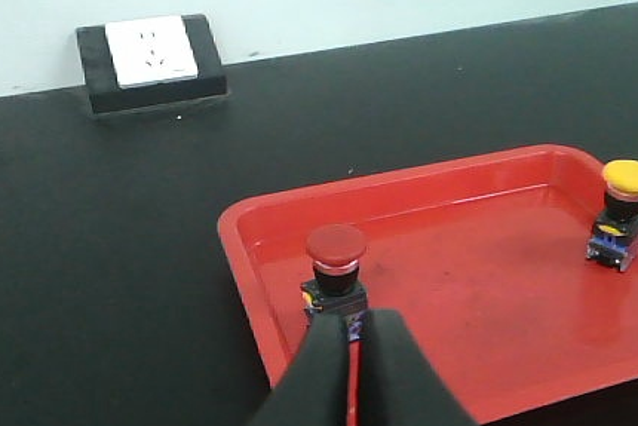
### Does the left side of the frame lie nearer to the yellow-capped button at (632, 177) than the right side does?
No

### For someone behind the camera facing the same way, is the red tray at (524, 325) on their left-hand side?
No

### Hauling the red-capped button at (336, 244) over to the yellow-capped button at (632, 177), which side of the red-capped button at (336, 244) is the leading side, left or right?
Right

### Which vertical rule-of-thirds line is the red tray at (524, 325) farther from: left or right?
Left

